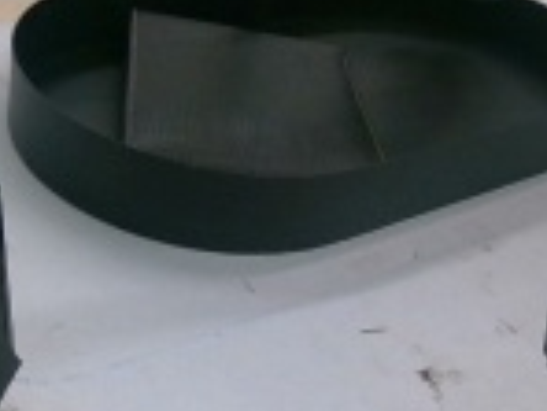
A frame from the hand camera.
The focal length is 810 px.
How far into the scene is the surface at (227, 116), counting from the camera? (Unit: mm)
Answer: ~299 mm
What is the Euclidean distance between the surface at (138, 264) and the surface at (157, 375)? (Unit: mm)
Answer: ~45 mm
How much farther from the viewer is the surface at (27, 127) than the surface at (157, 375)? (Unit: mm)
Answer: ~55 mm
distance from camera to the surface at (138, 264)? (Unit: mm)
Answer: ~240 mm
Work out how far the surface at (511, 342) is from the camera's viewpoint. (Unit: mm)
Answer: ~248 mm
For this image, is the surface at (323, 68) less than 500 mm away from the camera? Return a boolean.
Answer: true
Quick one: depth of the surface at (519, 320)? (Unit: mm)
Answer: ~258 mm
